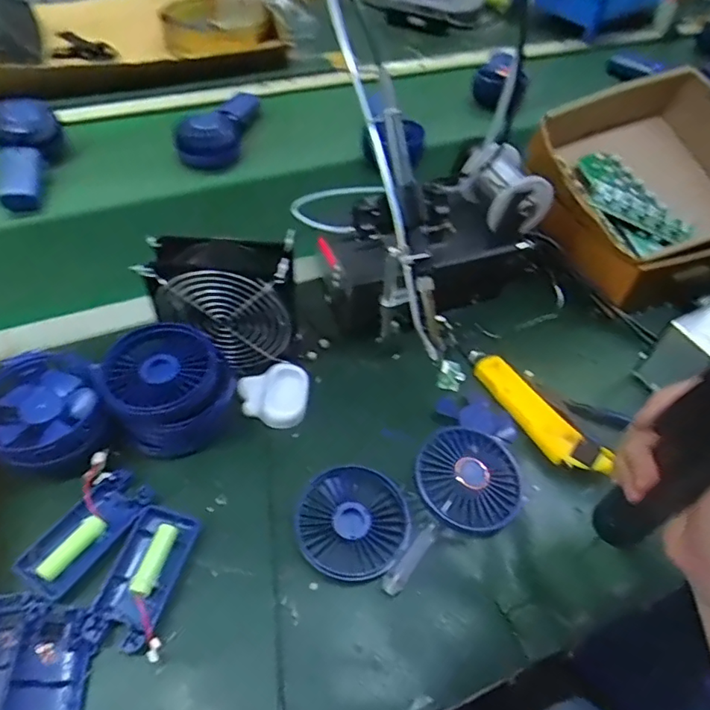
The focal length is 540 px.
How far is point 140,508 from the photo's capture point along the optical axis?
0.41m

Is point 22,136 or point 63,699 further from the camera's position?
point 22,136

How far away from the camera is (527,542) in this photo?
16.56 inches

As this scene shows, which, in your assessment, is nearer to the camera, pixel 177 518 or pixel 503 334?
pixel 177 518

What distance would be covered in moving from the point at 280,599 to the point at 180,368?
0.19 m

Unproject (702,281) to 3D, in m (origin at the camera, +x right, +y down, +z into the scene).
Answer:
(0.384, -0.081, 0.594)

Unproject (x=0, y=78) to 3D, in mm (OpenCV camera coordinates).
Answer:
(-521, -406, 791)

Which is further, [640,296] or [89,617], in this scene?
[640,296]

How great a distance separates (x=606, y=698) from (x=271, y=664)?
2.571 feet

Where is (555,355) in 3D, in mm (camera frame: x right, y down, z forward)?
(201, 0, 539)

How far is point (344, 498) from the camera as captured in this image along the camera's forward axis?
0.42 metres

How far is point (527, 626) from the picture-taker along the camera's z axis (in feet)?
1.25

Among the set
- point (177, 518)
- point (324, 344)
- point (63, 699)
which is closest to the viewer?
point (63, 699)

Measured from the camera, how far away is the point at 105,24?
935 millimetres

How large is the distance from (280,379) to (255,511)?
0.12 metres

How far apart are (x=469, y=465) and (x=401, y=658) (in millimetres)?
146

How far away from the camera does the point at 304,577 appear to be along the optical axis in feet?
1.30

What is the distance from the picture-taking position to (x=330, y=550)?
0.40m

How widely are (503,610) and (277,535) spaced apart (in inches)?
6.86

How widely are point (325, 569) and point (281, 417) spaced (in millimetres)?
134

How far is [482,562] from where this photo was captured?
403mm

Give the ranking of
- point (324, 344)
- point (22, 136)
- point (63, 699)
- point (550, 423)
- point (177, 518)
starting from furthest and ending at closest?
point (22, 136) > point (324, 344) > point (550, 423) > point (177, 518) > point (63, 699)

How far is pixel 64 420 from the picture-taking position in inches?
16.32
